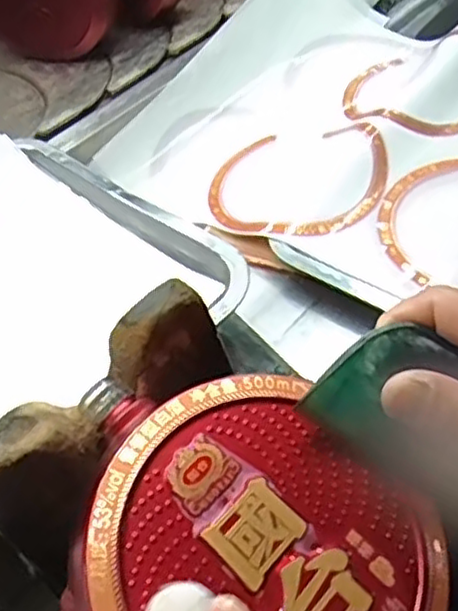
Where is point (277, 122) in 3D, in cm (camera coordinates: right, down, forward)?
(4.3, -16.3, 61.2)

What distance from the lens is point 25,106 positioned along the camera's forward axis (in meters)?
0.612

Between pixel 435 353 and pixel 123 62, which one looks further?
pixel 123 62

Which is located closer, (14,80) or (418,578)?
(418,578)

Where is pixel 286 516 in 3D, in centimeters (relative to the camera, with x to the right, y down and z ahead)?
(2.1, 7.6, 25.0)

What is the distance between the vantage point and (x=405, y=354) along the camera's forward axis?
0.268 metres

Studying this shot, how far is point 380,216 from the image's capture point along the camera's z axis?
0.493 m

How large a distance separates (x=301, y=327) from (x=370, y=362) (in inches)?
7.50

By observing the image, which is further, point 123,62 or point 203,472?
point 123,62

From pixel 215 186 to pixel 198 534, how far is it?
0.355 metres

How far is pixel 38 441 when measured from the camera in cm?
26.8

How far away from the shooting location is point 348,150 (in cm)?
54.7

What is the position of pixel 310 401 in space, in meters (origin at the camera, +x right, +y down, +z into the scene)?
(0.031, 0.036, 0.261)

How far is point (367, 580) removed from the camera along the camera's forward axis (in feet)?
0.805

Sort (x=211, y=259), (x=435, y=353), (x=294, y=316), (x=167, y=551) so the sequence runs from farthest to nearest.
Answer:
(x=294, y=316), (x=211, y=259), (x=435, y=353), (x=167, y=551)

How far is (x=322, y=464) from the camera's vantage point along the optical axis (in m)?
0.262

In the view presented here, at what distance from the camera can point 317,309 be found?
0.472 m

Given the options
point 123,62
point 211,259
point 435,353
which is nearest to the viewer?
point 435,353

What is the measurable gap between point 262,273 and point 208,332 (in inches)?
7.28

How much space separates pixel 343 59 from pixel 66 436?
50.1 cm

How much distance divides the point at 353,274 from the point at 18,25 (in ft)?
1.288

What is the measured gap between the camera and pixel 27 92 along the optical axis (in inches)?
24.58

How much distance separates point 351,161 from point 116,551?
390 millimetres
